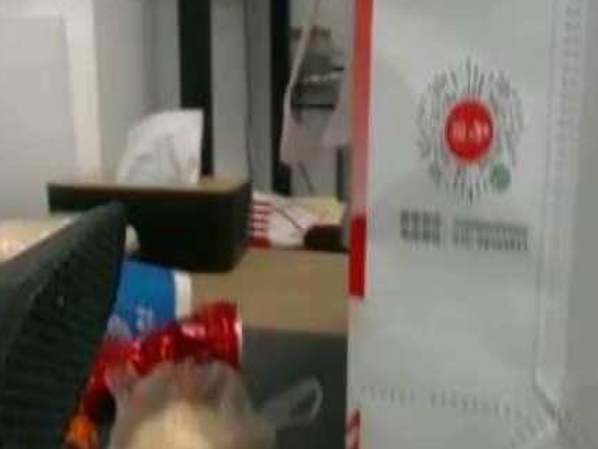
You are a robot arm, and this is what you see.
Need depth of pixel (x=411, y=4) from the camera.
28.0 centimetres
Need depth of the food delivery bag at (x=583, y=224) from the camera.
26.7 centimetres
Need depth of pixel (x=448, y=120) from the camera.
28.1 centimetres
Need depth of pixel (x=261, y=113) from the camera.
151.9 centimetres
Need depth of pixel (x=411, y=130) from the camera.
28.7 centimetres
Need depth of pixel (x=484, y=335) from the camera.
28.8 centimetres
